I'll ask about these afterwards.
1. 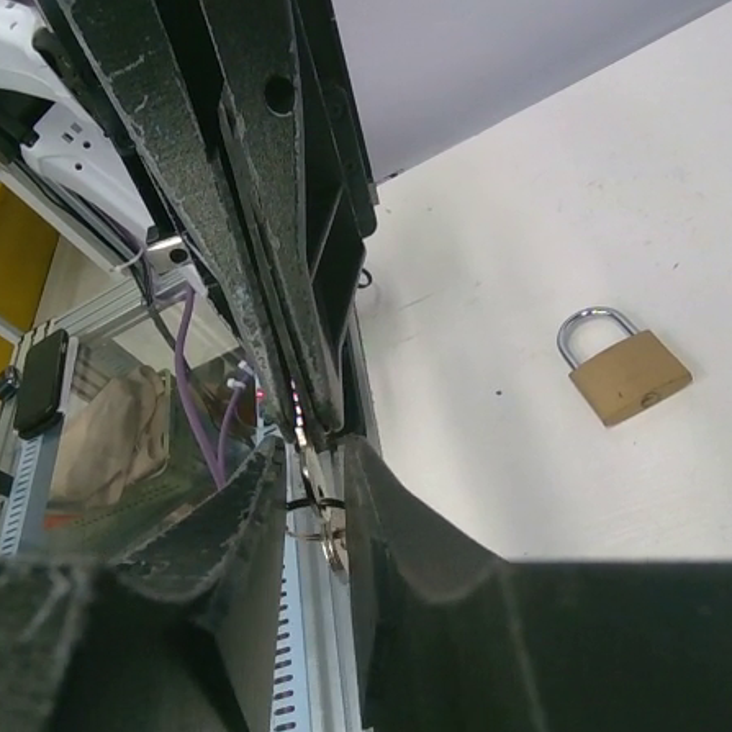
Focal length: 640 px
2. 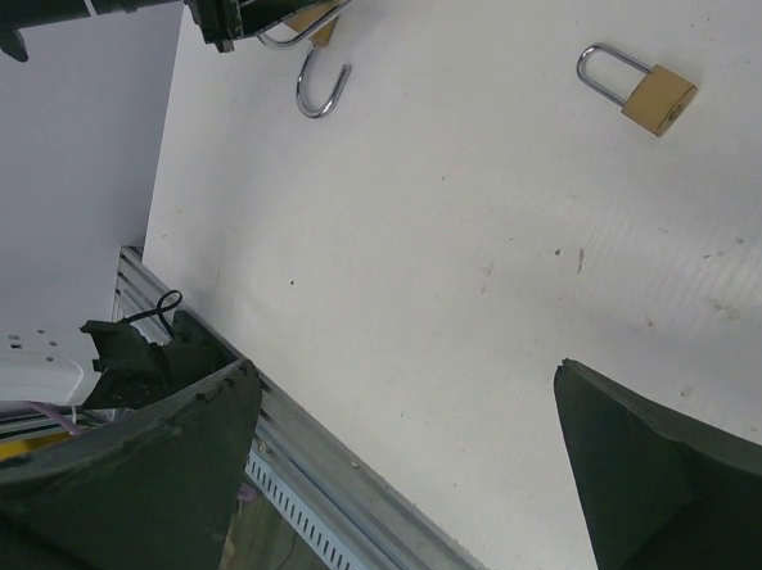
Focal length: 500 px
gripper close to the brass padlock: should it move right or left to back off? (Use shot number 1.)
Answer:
left
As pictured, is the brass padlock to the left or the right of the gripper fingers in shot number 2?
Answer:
right
